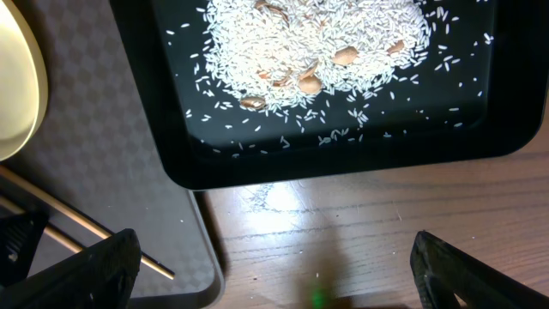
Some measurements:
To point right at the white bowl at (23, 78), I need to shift 22.1 cm to the left and 3.0 cm up.
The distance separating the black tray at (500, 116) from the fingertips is 21.7 cm.
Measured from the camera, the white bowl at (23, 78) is 24.4 cm away.
